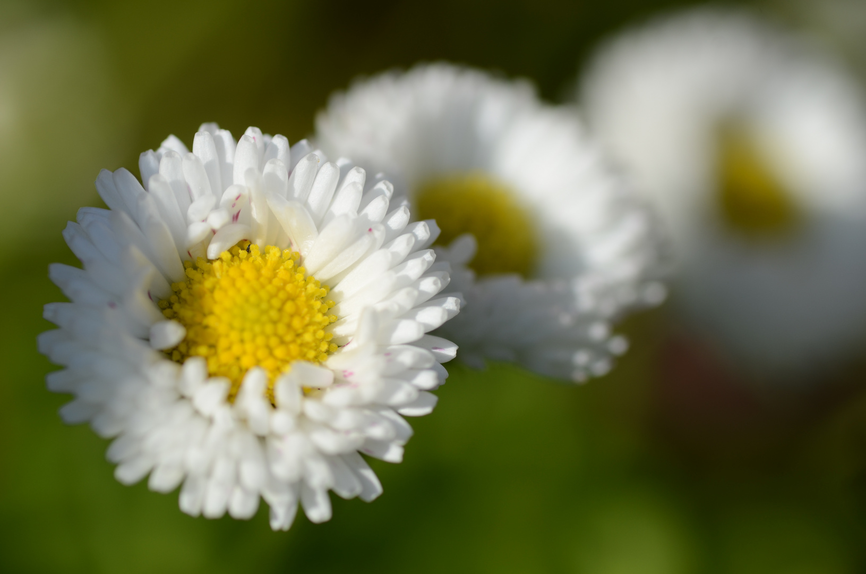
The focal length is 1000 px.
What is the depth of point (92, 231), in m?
0.058
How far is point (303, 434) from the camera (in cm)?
5.7
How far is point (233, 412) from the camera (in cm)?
5.7
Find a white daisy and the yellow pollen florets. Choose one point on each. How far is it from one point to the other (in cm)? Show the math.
White daisy: at (250, 325), depth ≈ 6.1 cm
Yellow pollen florets: at (251, 313), depth ≈ 6.1 cm
Gap in the image plane ≈ 0.1 cm
Depth gap = 6.1 − 6.1 = 0.0 cm
Distance = √(gap in the image plane² + depth gap²) = √(0.1² + 0.0²) = 0.1 cm
